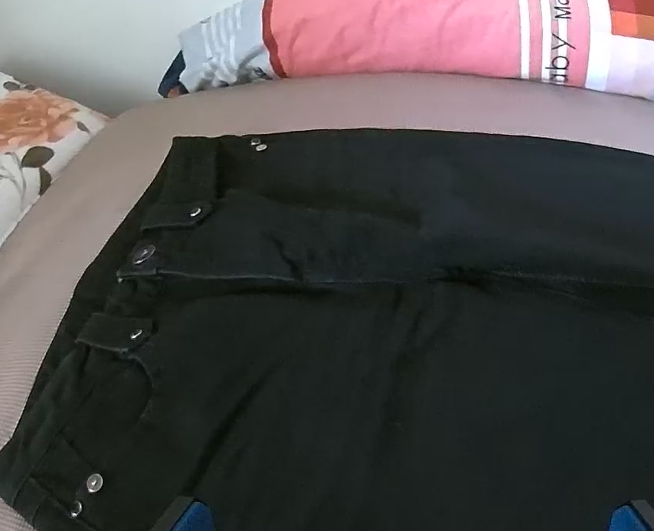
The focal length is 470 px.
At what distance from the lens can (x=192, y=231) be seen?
33.1 cm

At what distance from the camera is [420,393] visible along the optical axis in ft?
0.710

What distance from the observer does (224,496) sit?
0.194m

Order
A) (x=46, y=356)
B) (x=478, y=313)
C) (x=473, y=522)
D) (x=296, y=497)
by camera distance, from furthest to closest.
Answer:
1. (x=46, y=356)
2. (x=478, y=313)
3. (x=296, y=497)
4. (x=473, y=522)

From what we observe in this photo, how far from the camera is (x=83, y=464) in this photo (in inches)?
8.43

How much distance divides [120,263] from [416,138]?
0.260 m

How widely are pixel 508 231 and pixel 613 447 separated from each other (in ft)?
0.455

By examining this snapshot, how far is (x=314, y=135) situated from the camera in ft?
1.375

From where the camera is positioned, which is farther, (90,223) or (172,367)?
(90,223)

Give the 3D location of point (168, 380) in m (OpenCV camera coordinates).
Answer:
(-0.090, 0.060, 0.246)

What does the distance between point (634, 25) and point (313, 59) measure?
370 mm

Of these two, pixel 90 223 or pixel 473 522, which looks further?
pixel 90 223

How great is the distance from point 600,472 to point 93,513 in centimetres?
24.7

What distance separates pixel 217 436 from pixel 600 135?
16.40 inches

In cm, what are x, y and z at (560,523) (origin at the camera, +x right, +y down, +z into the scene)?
(9.6, 10.6, 15.7)

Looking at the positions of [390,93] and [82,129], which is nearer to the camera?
[390,93]

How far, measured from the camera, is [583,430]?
0.185 m

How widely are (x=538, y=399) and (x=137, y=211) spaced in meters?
0.341

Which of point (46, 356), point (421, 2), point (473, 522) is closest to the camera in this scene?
point (473, 522)

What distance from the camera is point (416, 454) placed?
19.4 centimetres

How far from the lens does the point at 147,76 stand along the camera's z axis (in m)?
0.691

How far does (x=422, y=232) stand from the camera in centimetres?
27.6

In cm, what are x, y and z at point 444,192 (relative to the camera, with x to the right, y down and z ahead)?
(7.8, -5.2, 31.4)
